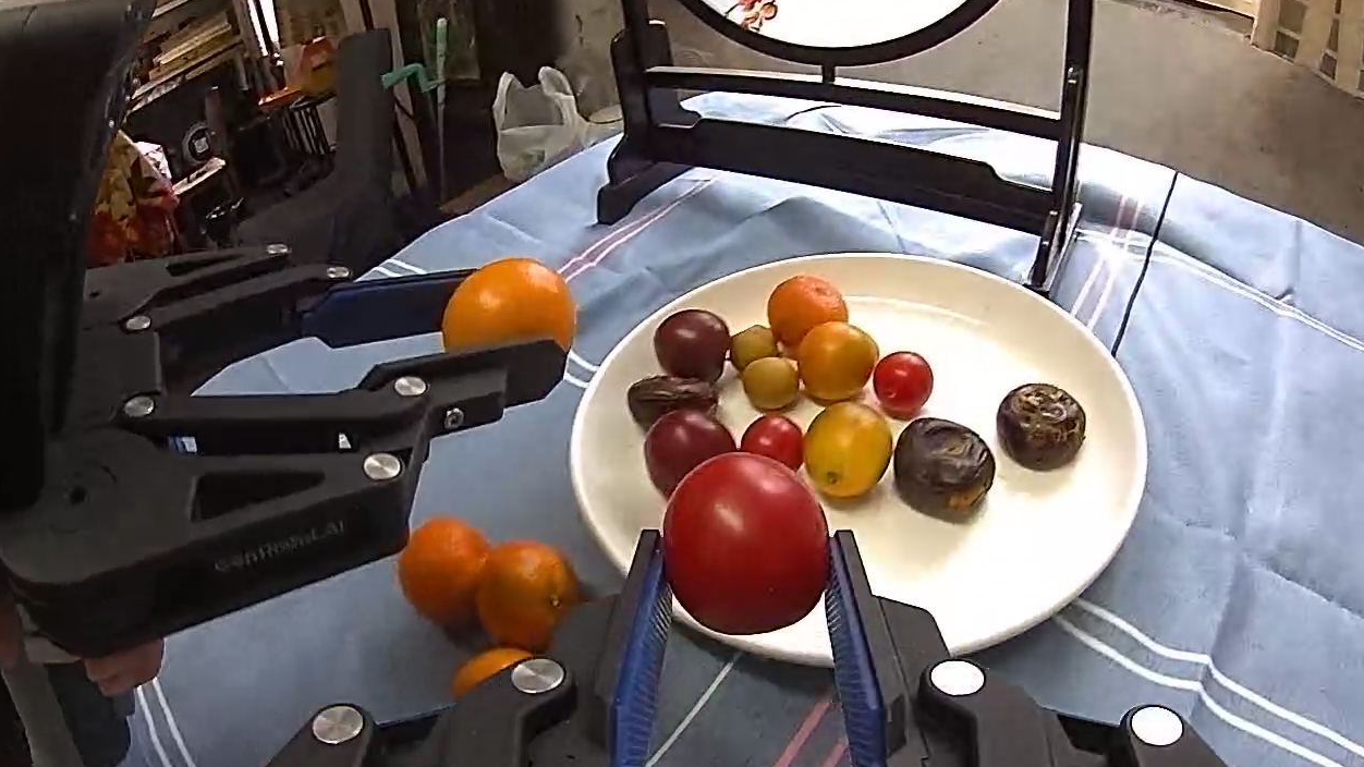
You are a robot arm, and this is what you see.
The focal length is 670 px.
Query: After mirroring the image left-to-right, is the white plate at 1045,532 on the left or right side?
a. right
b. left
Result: b
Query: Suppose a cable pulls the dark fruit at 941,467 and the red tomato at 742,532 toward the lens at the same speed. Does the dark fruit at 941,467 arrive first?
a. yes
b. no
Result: b
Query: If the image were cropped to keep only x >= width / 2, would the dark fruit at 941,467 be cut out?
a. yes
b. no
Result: b
